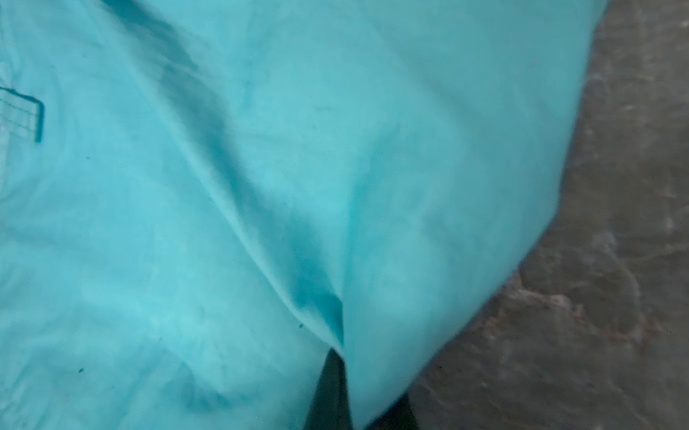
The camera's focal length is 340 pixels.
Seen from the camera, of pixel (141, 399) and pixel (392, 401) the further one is pixel (141, 399).
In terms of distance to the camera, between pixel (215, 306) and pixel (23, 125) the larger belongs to pixel (23, 125).
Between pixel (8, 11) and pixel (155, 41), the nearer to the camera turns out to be pixel (155, 41).
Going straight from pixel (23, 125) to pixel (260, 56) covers 11.4cm.
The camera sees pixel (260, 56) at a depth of 9.8cm.
